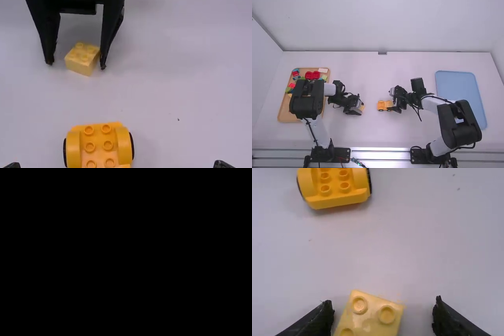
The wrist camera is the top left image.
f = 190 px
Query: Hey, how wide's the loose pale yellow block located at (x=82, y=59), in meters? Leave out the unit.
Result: 0.04
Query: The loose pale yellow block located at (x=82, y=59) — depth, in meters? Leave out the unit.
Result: 0.23
